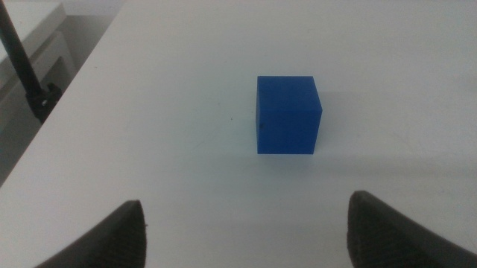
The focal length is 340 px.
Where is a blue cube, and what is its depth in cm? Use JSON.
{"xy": [288, 114], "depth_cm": 25.7}
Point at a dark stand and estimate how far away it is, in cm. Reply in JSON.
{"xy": [27, 74], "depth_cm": 43.3}
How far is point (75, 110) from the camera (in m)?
0.338
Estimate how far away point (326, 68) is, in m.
0.392
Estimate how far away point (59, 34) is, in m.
0.568
